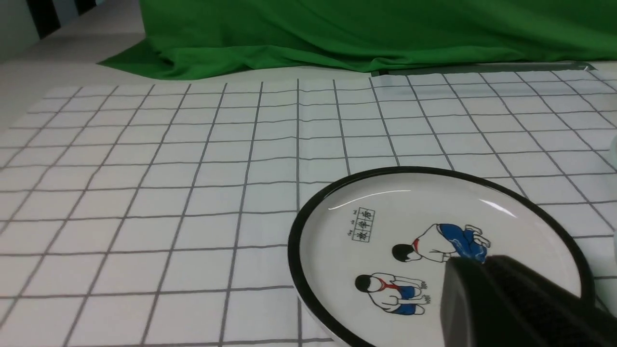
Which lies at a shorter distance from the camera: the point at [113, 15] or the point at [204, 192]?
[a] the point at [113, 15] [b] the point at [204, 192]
b
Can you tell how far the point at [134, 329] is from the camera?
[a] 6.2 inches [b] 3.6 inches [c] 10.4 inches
c
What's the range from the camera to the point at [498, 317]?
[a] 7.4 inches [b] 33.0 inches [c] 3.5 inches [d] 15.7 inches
c
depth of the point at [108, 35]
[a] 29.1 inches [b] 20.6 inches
a
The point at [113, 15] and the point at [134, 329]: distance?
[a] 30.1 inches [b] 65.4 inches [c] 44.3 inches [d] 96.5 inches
a
